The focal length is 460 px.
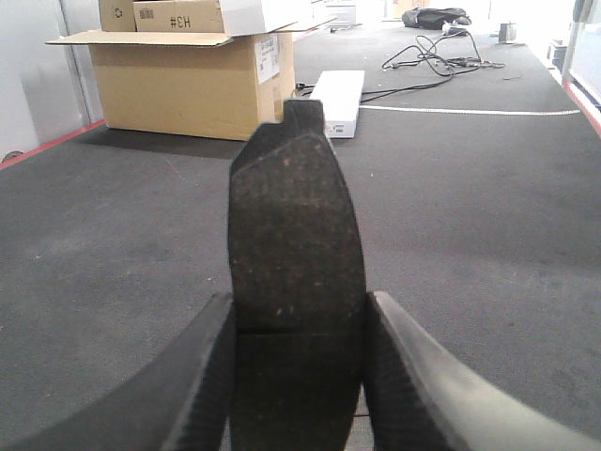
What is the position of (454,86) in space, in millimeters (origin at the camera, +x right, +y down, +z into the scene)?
(511, -406, 1522)

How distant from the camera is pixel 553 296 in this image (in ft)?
1.844

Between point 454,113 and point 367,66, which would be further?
point 367,66

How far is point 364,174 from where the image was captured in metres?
0.919

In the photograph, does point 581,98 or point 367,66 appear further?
point 367,66

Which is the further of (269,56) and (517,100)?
(517,100)

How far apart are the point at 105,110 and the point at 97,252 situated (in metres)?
0.652

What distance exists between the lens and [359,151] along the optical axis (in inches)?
40.57

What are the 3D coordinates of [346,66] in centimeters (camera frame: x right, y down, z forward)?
(19.8, -60.4, 193.6)

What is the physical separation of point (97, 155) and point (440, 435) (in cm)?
113.7

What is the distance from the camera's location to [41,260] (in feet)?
2.252

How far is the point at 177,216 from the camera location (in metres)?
0.791

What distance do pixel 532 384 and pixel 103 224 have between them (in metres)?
0.658

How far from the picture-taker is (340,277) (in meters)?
0.117

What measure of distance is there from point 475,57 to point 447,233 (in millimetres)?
1516

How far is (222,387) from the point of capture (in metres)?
0.099

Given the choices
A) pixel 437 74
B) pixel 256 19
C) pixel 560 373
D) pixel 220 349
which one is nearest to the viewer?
pixel 220 349

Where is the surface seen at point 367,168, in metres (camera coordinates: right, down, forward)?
(0.140, -0.086, 0.942)

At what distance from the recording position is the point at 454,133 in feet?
3.646

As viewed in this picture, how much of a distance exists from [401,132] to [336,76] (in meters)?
0.424

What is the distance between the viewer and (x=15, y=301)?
23.67 inches

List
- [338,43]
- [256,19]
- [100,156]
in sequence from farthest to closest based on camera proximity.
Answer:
[338,43] > [100,156] > [256,19]

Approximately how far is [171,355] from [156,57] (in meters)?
1.120
